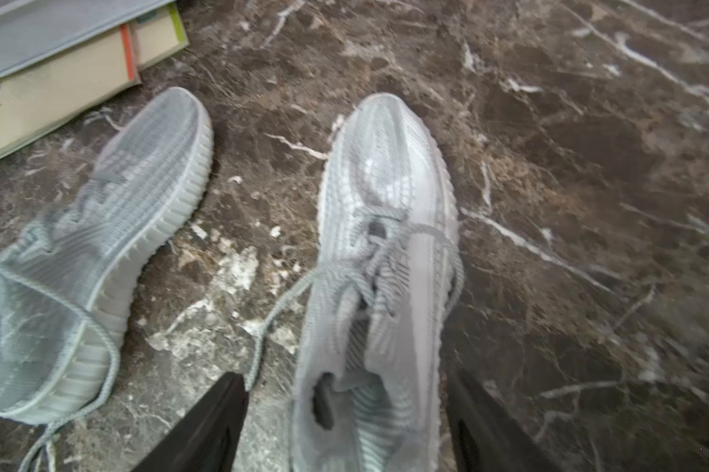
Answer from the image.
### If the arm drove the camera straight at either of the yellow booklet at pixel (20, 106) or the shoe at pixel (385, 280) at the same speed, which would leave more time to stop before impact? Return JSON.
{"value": "the yellow booklet"}

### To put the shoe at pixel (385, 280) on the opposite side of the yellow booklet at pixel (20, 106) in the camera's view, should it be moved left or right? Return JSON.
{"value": "left"}

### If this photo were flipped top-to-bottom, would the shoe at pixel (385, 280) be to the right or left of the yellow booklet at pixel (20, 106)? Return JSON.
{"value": "right"}

